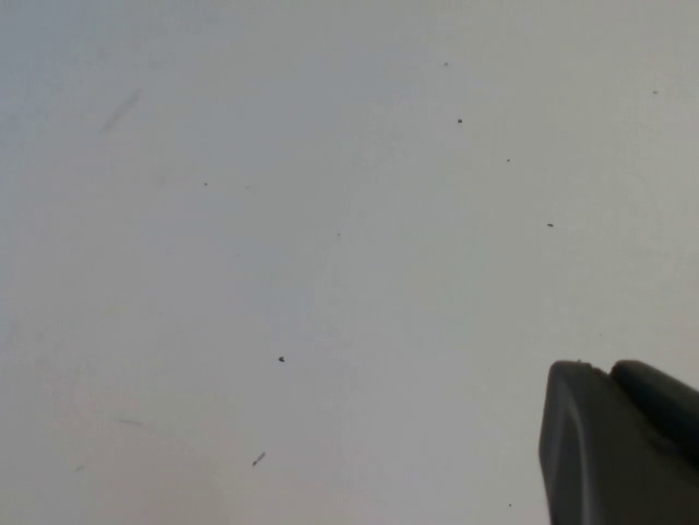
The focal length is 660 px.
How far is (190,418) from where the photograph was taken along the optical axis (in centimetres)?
26.7

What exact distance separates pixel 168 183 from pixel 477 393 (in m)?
0.207

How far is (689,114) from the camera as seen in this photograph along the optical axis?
0.400m

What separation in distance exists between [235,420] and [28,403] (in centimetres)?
8.8

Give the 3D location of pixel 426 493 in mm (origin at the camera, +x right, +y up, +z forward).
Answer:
(29, -80, 238)

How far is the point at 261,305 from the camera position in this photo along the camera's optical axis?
1.006 feet

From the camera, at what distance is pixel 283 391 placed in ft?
0.898

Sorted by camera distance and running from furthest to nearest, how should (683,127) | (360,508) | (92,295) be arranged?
1. (683,127)
2. (92,295)
3. (360,508)

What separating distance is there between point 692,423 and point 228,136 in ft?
1.144

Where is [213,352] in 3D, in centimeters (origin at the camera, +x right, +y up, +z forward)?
(-5.8, -3.6, 28.9)

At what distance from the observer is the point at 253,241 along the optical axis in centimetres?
33.7

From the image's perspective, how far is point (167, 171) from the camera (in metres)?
0.375

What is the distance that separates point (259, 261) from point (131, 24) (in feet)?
0.866

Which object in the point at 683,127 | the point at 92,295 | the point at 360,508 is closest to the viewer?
the point at 360,508

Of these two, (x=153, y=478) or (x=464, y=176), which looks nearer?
(x=153, y=478)

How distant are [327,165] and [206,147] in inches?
2.89

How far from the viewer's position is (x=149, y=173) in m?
0.374

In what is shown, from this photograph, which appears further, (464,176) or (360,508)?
(464,176)

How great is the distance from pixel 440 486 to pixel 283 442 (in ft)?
0.204

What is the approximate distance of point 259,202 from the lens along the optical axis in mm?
357

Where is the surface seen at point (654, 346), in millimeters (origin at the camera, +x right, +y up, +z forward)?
(129, -31, 277)

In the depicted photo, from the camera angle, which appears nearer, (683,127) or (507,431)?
(507,431)

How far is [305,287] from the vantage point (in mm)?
314
